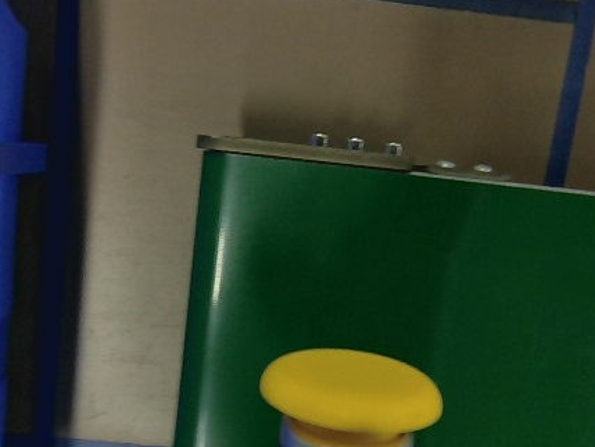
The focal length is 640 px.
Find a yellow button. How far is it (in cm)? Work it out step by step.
Location: (329, 388)
Edges: (263, 376), (442, 408)
Size in pixels = sqrt((442 - 263)**2 + (408 - 376)**2) = 182 px
Real size ~ 4.2 cm
Depth = focal length * real size / size in pixels = 640 * 4.2 / 182 = 14.8 cm
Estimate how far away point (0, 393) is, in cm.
31.9
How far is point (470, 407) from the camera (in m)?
0.260
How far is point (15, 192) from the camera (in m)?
0.302
